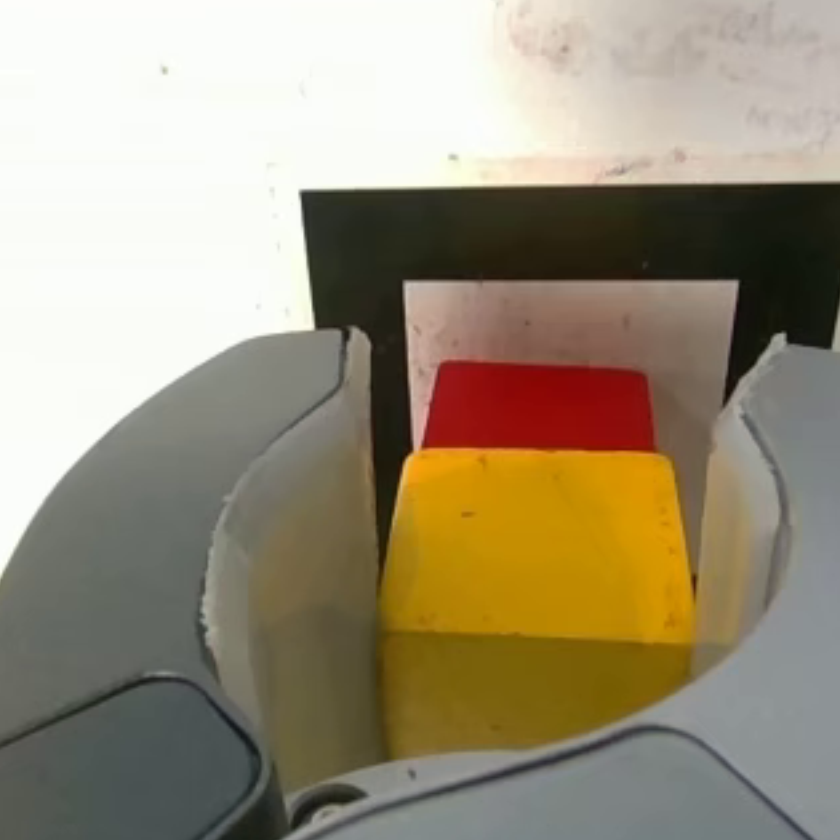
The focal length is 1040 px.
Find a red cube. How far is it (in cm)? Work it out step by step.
Position in the image: (537, 404)
Opposite edges: (431, 405), (652, 407)
Apparent span = sqrt((652 - 431)**2 + (407 - 405)**2) = 221 px
True span ~ 4.1 cm
Depth = focal length * true span / apparent span = 1040 * 4.1 / 221 = 19.3 cm
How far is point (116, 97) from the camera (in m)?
0.187
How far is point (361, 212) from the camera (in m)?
0.192
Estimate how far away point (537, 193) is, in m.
0.185
